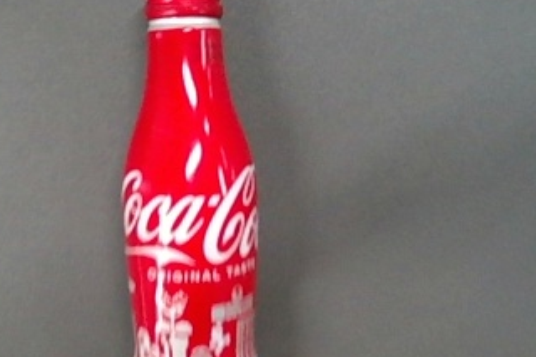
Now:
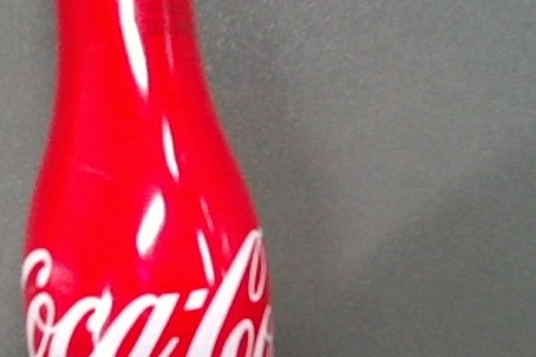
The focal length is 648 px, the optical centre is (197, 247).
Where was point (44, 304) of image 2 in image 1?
[136, 199]
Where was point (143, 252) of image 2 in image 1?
[188, 174]
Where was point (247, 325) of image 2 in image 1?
[240, 216]
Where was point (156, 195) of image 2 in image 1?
[197, 144]
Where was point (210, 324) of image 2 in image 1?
[220, 213]
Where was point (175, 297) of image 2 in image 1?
[203, 198]
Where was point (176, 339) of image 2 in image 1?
[203, 219]
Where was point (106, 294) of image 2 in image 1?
[168, 195]
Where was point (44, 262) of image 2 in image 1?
[137, 177]
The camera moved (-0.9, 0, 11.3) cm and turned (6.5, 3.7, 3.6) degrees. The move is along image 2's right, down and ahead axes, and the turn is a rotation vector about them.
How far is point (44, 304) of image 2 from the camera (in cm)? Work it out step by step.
In image 1: (136, 199)
Lens distortion: small
Corrected for the turn = (136, 199) rotated by (-6.5, -3.7, -3.6) degrees = (93, 278)
Shift in x = 93 - 44 = 49 px
Pixels from centre = 93 - 197 = -104 px
Depth = (focal length · move right - pixels from centre · move ahead) / shift = (648 · (-0.9) - (-104) · 11.3) / 49 = (-583.2 - (-1175.2)) / 49 = 592 / 49 = 12.1 cm
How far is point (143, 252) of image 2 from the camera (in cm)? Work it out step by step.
In image 1: (188, 174)
Lens distortion: small
Corrected for the turn = (188, 174) rotated by (-6.5, -3.7, -3.6) degrees = (144, 250)
Shift in y = 250 - 252 = -2 px, too small to triangulate
Depth ≈ 11.2 cm
